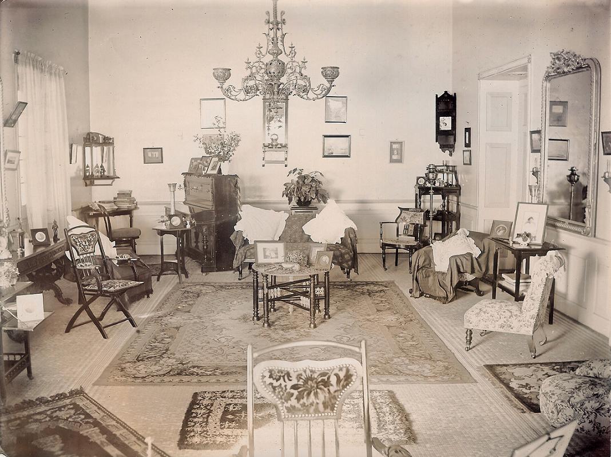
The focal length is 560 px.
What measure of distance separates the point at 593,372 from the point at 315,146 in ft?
20.2

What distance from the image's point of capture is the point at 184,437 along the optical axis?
3.57 metres

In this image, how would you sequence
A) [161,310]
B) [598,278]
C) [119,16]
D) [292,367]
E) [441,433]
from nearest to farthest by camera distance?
[292,367] → [441,433] → [598,278] → [161,310] → [119,16]

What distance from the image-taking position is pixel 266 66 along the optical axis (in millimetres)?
5738

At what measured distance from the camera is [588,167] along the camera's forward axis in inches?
215

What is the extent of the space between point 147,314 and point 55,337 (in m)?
1.06

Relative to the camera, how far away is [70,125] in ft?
23.3

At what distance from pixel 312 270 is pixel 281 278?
118 centimetres

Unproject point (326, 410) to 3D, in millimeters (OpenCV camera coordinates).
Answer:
(102, 864, 2645)

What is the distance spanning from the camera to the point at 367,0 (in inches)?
320

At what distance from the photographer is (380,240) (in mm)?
8664

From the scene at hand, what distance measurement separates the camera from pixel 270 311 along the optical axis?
6.29 m

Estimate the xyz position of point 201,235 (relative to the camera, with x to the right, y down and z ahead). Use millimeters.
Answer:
(-1539, 105, 8195)

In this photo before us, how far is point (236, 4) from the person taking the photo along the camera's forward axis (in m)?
8.04

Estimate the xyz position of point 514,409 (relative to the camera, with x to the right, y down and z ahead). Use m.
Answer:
(1.47, 1.28, 3.92)

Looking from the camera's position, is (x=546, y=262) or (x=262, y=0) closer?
(x=546, y=262)

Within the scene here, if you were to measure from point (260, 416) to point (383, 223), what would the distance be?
532 centimetres

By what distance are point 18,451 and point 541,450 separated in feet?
10.0

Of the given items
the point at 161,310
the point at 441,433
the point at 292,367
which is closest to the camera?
the point at 292,367

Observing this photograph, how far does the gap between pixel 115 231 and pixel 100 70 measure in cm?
222

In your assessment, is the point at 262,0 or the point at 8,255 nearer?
the point at 8,255

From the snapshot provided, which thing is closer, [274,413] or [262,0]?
[274,413]

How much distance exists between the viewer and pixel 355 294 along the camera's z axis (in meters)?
6.93
